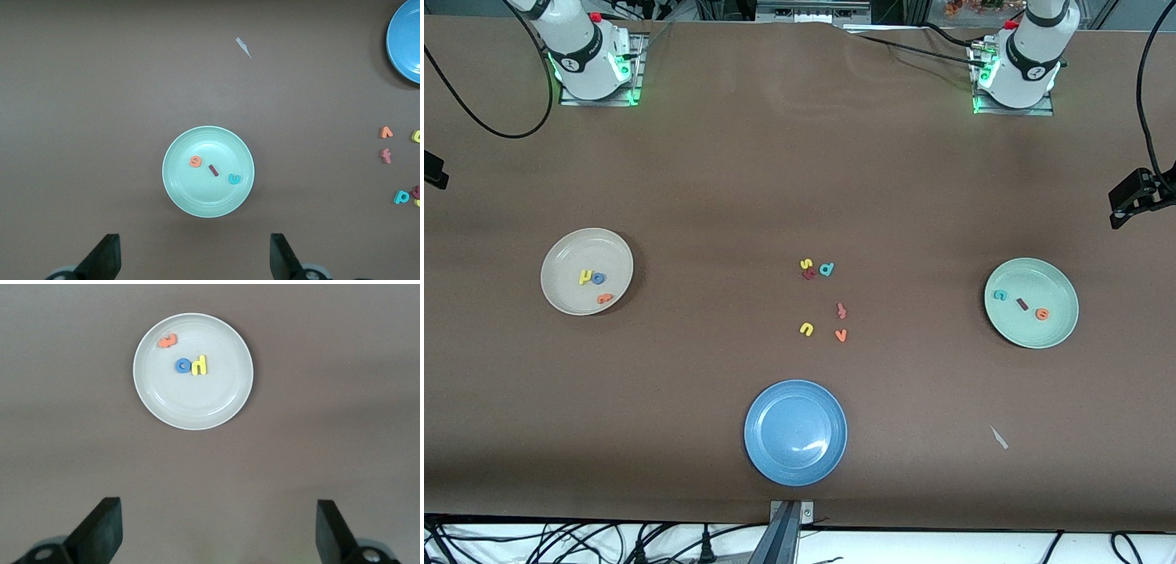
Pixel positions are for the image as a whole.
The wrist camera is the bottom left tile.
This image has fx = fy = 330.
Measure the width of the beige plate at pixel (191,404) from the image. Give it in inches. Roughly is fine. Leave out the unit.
8

